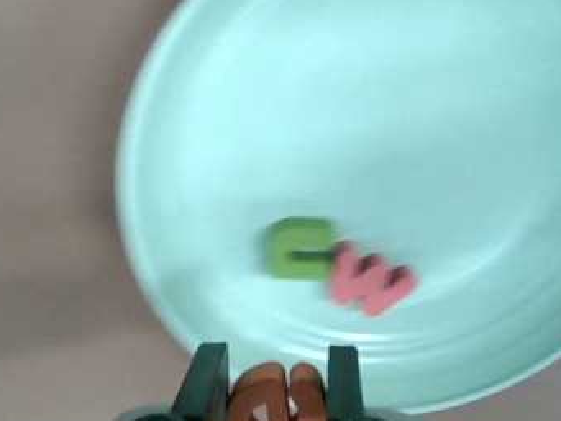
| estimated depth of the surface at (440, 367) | 263 mm |
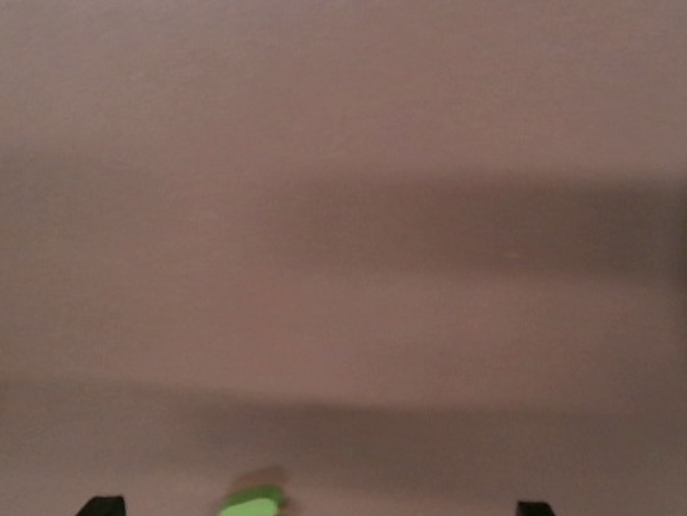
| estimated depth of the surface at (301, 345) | 222 mm |
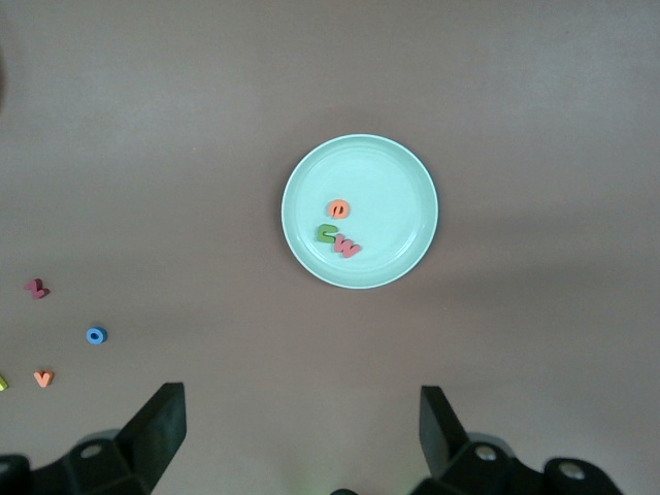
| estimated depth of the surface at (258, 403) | 606 mm |
